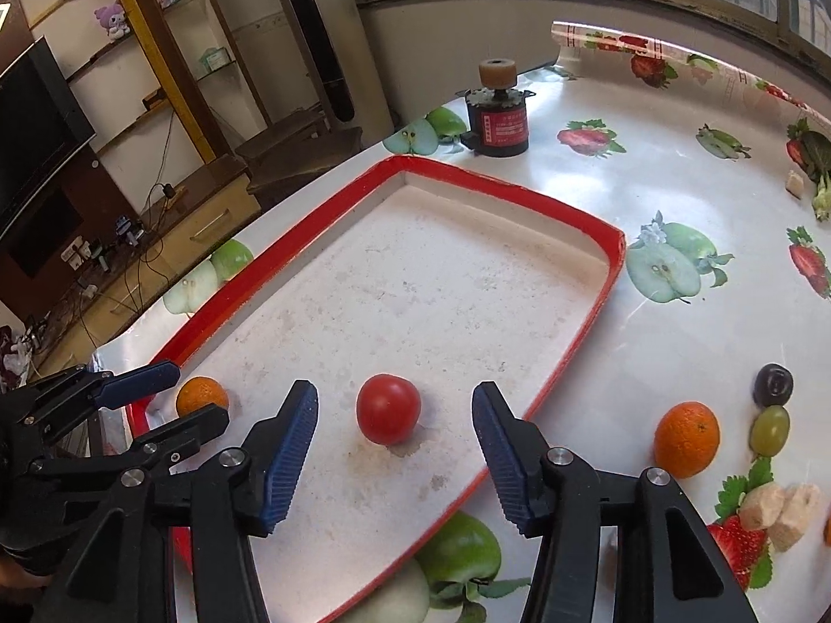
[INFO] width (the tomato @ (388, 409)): 3 cm
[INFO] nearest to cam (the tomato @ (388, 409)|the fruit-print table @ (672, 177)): the tomato
